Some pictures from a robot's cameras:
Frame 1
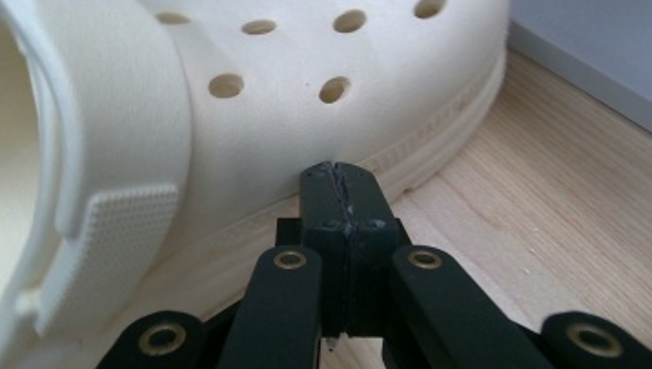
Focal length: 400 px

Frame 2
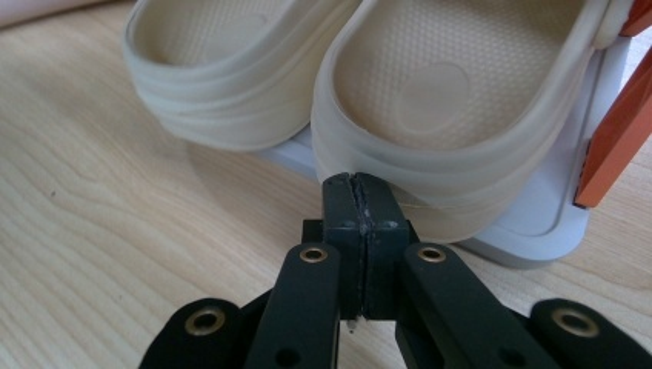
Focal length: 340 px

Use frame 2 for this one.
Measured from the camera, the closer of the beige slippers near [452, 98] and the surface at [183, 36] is the beige slippers near [452, 98].
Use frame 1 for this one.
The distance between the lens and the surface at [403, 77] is 12.2 cm.
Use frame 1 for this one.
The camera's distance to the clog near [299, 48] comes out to 9.9 cm.
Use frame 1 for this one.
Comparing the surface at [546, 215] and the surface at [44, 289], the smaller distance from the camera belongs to the surface at [44, 289].
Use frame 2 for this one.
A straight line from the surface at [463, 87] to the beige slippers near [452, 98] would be 0.7 cm long.
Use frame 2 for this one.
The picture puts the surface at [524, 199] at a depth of 13.7 cm.
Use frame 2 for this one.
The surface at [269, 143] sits 15.5 cm from the camera.
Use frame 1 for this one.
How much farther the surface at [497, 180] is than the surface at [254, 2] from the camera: 4.5 cm.
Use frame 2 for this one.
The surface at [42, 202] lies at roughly 17.9 cm from the camera.
